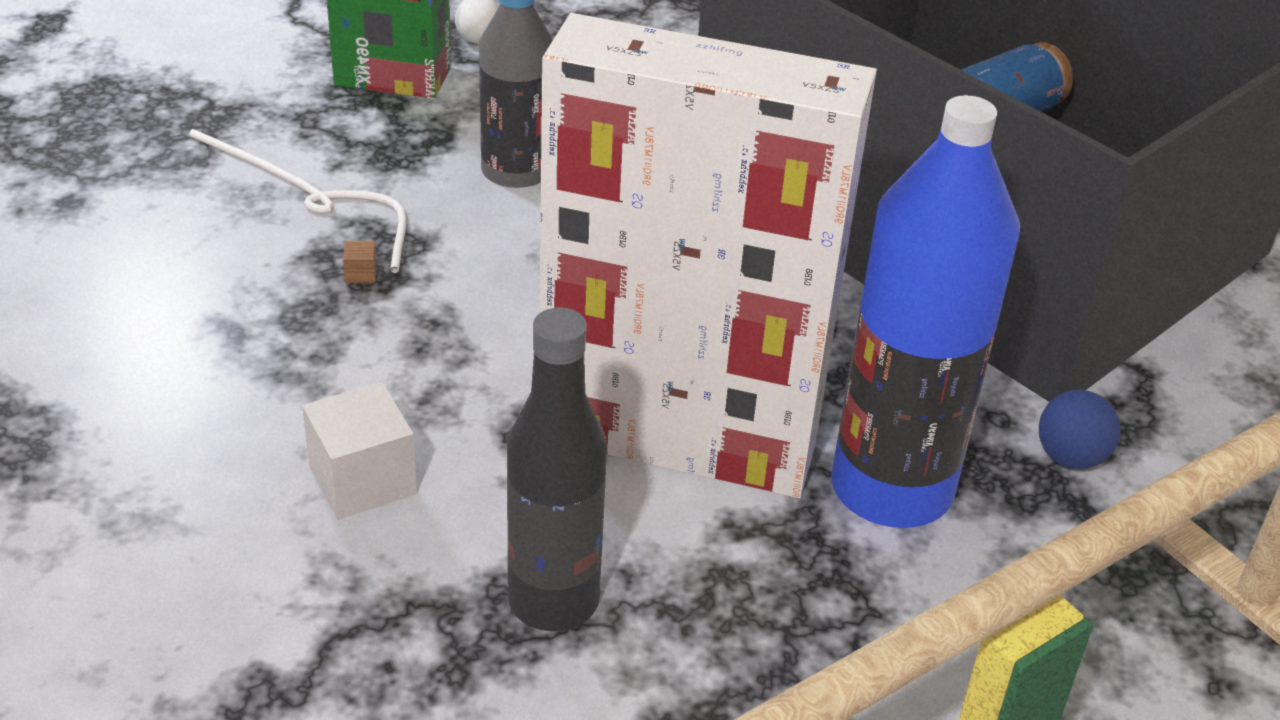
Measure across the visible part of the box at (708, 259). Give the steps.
True span: about 19.6 cm
Endpoints: (540, 231), (841, 281)
Apparent span = sqrt((841 - 540)^2 + (281 - 231)^2) = 305 px
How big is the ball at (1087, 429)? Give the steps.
True span: about 5.5 cm
Endpoints: (1038, 429), (1119, 429)
Apparent span = 1119 - 1038 = 81 px
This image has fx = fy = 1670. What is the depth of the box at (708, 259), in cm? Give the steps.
Distance = focal length * true span / apparent span = 1670 * 19.6 / 305 = 107.3 cm
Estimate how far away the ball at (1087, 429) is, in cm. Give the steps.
Distance = focal length * true span / apparent span = 1670 * 5.5 / 81 = 113.4 cm
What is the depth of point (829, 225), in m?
1.015
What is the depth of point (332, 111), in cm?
150.8
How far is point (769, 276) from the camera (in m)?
1.052
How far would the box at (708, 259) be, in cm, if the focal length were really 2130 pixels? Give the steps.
Distance = focal length * true span / apparent span = 2130 * 19.6 / 305 = 136.9 cm
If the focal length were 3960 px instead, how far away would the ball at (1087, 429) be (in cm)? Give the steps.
Distance = focal length * true span / apparent span = 3960 * 5.5 / 81 = 268.9 cm
